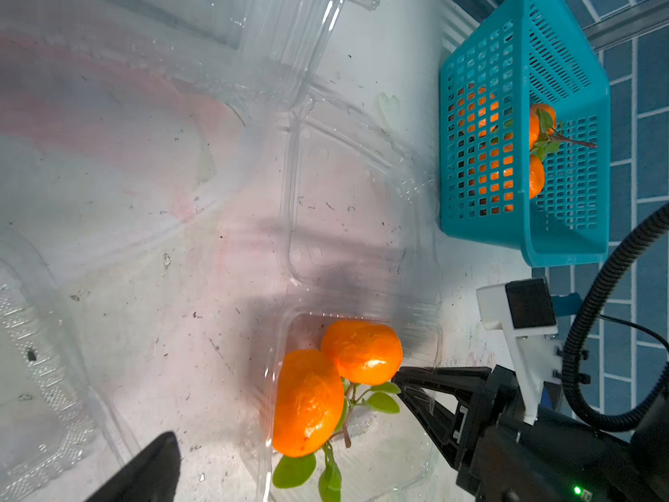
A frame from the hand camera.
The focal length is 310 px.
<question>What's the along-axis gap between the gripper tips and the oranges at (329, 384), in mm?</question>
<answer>Roughly 81 millimetres</answer>
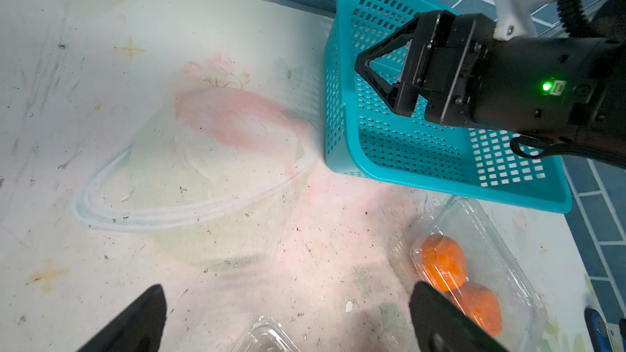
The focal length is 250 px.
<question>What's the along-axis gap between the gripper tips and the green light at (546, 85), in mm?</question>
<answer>Roughly 68 millimetres</answer>
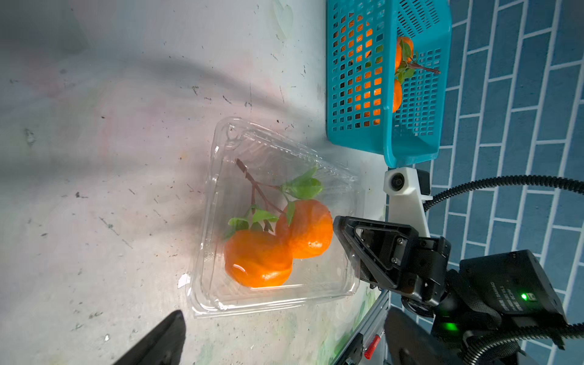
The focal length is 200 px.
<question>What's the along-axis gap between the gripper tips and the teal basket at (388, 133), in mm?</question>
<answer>Roughly 178 millimetres</answer>
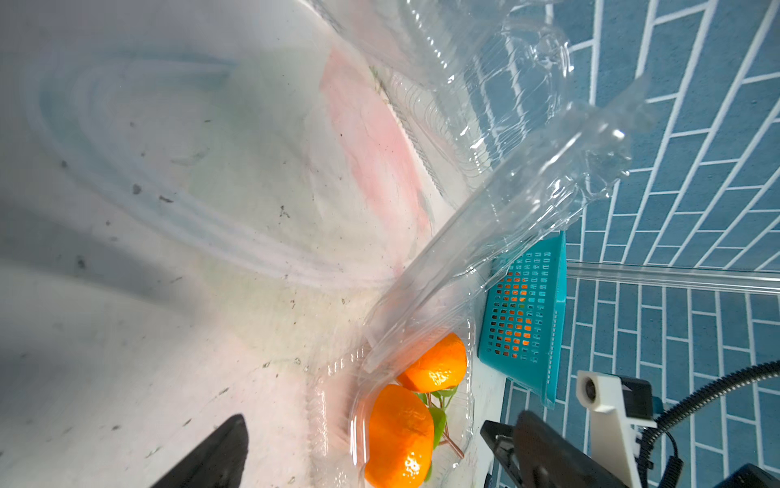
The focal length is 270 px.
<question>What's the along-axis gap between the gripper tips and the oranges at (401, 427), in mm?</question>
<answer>Roughly 52 millimetres</answer>
